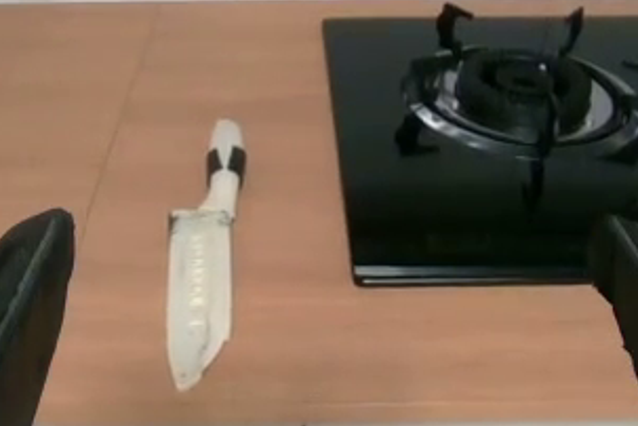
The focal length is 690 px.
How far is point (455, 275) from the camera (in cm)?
45.8
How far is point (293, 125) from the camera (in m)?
0.595
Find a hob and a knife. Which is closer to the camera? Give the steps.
Hob: at (626, 144), depth ≈ 56.9 cm
Knife: at (201, 281), depth ≈ 44.1 cm
Compare the depths: 44.1 < 56.9
Answer: knife
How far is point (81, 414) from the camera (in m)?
0.385
